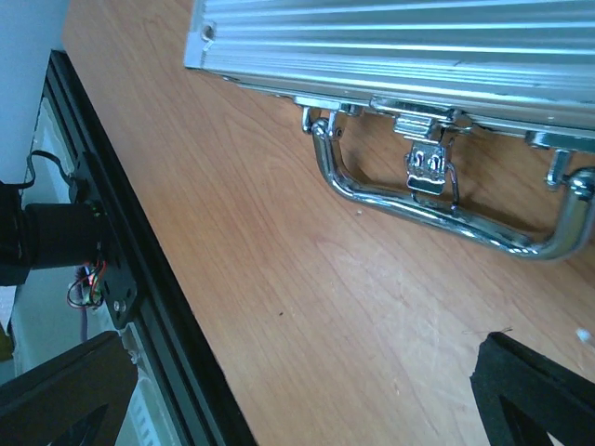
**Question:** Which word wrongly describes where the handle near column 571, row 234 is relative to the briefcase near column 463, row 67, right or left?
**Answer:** Left

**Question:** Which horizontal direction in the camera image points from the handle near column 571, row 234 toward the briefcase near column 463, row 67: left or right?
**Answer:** Left

